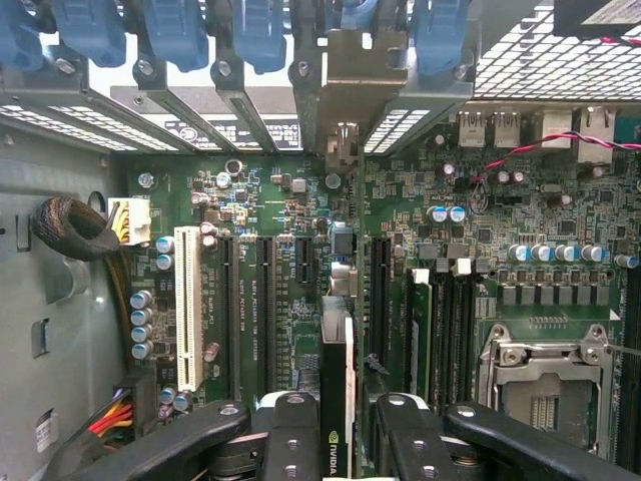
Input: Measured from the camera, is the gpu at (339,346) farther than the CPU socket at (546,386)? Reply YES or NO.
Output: NO
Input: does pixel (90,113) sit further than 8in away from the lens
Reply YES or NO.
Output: NO
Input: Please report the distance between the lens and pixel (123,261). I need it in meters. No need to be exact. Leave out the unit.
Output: 0.21
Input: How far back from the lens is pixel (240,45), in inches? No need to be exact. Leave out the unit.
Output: 4
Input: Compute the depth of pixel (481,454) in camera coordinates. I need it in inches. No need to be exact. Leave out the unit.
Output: 4
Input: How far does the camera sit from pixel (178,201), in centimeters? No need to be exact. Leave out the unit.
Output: 21
